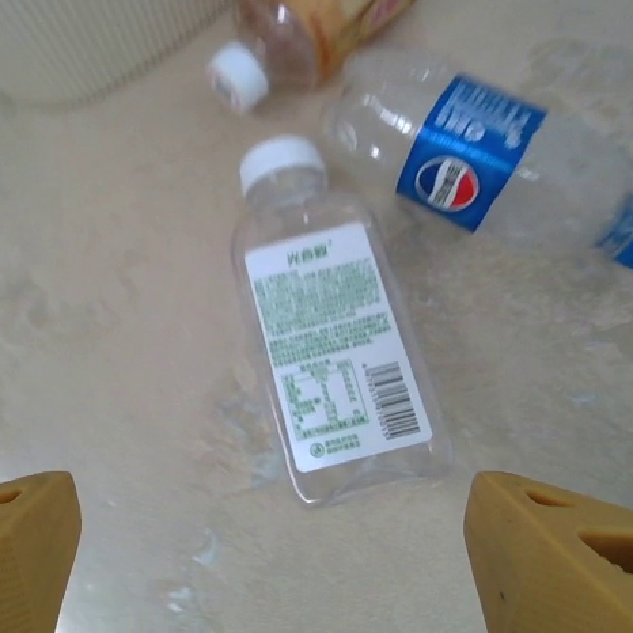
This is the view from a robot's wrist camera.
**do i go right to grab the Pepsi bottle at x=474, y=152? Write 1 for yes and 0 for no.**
1

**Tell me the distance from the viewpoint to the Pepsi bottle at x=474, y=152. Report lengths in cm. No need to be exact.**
22

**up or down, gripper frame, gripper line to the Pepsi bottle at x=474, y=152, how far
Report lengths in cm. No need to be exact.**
up: 3

